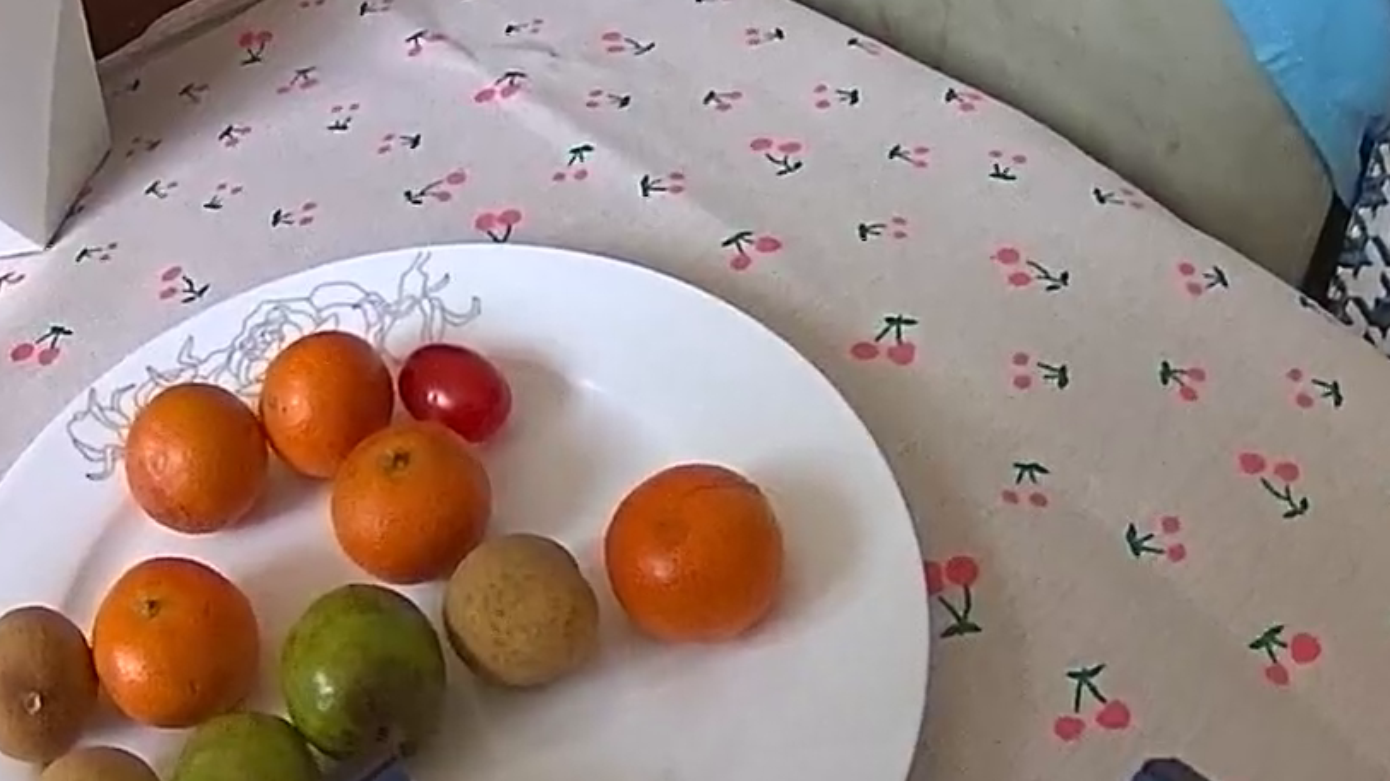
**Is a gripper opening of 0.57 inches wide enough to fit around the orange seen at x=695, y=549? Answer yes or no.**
No.

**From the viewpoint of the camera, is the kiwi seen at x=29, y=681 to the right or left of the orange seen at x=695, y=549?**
left

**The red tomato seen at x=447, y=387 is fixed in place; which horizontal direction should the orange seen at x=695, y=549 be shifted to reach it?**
left

